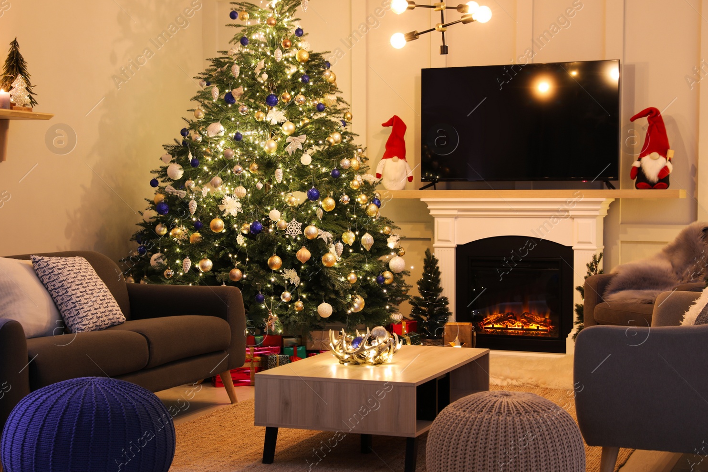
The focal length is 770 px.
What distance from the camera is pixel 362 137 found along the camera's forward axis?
6.23 m

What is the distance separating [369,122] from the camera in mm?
6242

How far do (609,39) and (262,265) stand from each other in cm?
304

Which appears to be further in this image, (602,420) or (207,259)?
(207,259)

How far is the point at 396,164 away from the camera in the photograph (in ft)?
19.4

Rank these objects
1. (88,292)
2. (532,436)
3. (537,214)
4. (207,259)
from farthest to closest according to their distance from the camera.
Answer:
(537,214) > (207,259) > (88,292) > (532,436)

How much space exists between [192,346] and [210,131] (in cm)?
158

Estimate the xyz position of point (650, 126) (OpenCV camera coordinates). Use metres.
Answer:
(2.07, -0.77, 5.41)

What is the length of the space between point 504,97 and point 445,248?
1205mm

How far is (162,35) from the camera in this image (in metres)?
5.98

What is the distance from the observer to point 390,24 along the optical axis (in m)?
6.20

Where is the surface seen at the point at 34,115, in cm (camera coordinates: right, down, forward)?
(-180, -68, 432)

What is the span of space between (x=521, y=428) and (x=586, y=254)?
357cm

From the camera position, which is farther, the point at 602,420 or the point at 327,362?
the point at 327,362

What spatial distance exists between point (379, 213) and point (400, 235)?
1.71 ft

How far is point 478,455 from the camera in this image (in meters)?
2.20

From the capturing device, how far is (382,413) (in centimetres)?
283

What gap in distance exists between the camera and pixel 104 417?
236 cm

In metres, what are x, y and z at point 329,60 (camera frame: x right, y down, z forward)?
(-0.20, -1.41, 6.22)

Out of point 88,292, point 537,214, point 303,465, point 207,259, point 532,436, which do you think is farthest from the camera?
point 537,214

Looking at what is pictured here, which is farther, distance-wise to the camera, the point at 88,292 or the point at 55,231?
the point at 55,231

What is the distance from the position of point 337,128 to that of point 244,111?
610 millimetres

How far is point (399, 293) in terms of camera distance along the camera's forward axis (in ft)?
16.8
